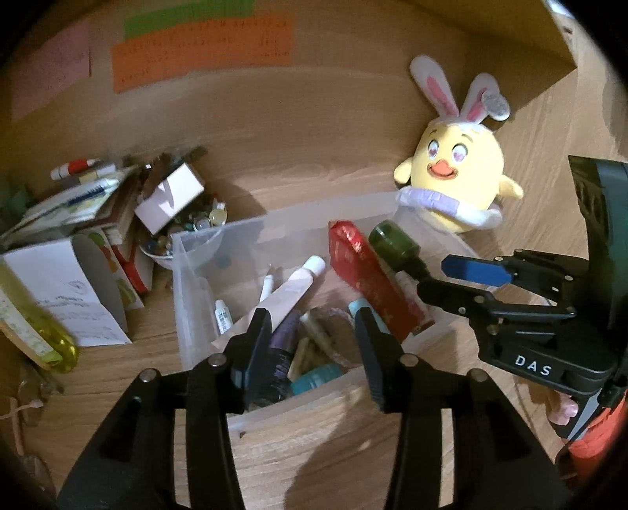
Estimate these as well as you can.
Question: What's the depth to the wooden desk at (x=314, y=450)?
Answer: Close to 13.9 cm.

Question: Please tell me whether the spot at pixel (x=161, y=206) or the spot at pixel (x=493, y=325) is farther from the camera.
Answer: The spot at pixel (x=161, y=206) is more distant.

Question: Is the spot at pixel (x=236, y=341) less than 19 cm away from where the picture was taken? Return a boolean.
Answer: true

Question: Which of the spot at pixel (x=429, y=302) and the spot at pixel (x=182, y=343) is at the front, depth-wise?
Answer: The spot at pixel (x=182, y=343) is in front.

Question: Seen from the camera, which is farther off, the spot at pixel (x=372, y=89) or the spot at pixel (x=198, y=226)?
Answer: The spot at pixel (x=372, y=89) is further.

